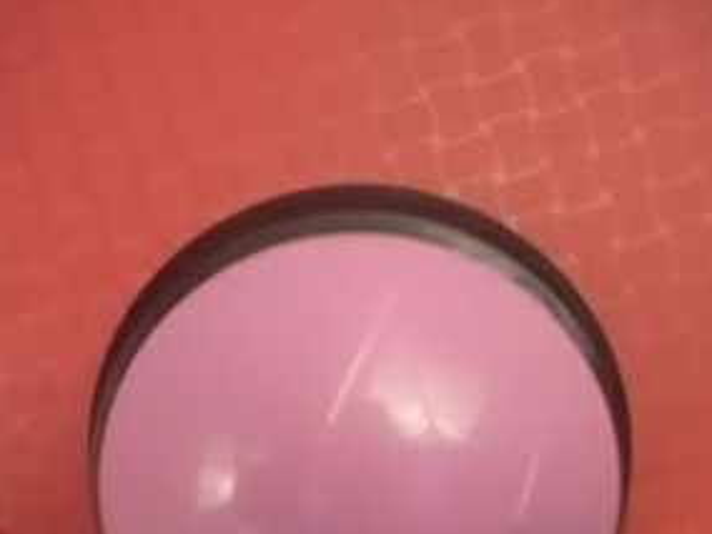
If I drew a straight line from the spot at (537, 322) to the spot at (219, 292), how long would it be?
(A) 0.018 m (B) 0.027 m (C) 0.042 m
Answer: C
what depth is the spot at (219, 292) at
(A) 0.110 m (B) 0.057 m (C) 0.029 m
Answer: A
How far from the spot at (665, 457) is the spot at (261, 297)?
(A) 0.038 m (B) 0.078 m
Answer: B
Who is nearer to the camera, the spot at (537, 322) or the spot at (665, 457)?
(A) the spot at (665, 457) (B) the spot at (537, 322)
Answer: B
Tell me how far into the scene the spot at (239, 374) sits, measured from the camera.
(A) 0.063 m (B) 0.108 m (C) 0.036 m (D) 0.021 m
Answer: B
